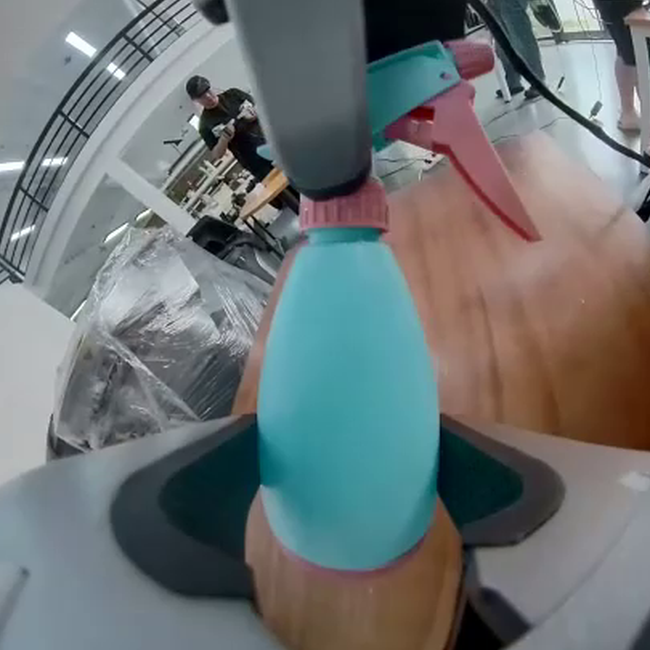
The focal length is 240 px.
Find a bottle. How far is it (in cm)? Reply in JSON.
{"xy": [349, 406], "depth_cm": 6.3}
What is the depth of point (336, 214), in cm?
7.1
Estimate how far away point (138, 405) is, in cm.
35.4
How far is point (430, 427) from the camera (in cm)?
6.8
